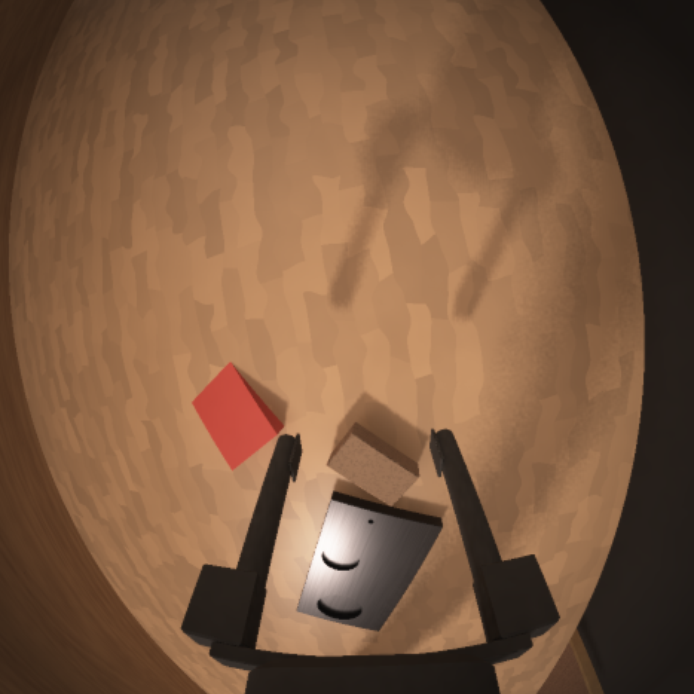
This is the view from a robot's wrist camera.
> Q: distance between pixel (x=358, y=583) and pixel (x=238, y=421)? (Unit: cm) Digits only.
19
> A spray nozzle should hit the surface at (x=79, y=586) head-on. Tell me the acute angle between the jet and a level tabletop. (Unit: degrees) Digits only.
0
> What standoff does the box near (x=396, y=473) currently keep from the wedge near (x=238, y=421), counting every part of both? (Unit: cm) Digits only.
4
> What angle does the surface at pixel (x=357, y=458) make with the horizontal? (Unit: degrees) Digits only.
0
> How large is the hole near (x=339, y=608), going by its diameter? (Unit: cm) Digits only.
5
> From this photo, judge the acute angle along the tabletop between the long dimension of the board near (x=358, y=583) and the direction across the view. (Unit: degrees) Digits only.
75
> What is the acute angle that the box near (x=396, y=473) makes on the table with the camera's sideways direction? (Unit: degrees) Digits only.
35
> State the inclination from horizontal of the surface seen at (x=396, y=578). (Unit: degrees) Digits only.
0
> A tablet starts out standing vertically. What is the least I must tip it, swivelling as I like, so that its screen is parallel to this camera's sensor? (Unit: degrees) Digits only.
78
